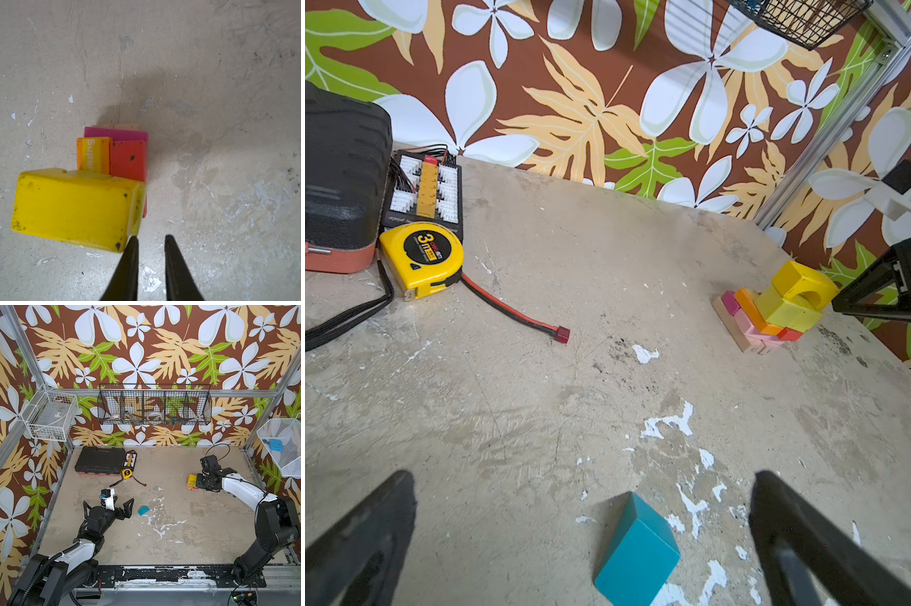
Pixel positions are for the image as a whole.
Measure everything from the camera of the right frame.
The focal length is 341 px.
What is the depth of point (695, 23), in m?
0.496
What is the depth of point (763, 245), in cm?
71.9
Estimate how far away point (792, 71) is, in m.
0.614
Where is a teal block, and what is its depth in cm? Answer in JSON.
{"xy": [638, 551], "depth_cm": 18.5}
